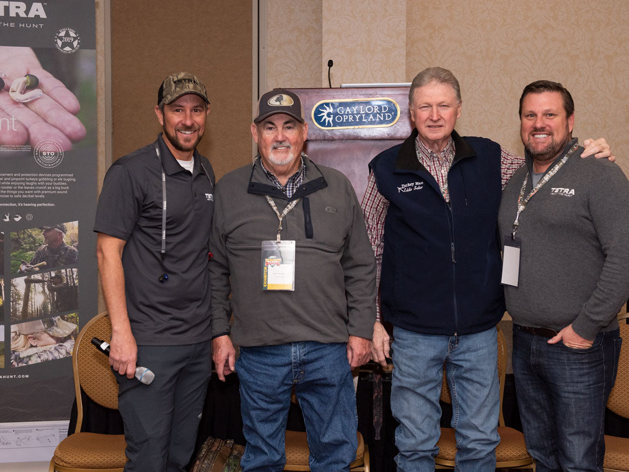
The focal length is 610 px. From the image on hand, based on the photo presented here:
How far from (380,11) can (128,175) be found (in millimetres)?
2300

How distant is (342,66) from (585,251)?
223 cm

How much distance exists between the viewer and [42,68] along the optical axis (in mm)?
3090

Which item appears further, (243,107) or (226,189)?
(243,107)

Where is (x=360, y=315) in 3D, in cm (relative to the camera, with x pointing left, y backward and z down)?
(-17, -217, 28)

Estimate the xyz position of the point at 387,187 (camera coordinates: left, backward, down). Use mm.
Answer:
(-268, -2208, -178)

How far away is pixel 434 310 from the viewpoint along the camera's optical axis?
2.10 metres

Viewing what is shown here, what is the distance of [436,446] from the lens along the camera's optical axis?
2197 mm

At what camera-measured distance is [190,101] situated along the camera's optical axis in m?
2.26

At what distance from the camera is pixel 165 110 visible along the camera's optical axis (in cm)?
226

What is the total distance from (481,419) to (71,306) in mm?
2120

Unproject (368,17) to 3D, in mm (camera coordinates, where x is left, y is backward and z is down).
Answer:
(-338, -3790, -1373)

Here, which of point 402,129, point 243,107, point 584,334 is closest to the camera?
point 584,334

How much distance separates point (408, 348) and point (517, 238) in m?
0.55

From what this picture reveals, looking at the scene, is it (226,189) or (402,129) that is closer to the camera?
(226,189)

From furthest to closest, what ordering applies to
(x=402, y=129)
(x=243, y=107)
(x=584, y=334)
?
(x=243, y=107)
(x=402, y=129)
(x=584, y=334)

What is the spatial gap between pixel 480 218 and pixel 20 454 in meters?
2.58

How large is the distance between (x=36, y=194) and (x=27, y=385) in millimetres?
973

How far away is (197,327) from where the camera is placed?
2185mm

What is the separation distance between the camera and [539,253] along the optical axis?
2064 mm

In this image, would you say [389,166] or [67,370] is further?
[67,370]

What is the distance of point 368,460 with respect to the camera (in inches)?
91.4

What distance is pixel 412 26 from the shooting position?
13.6 feet
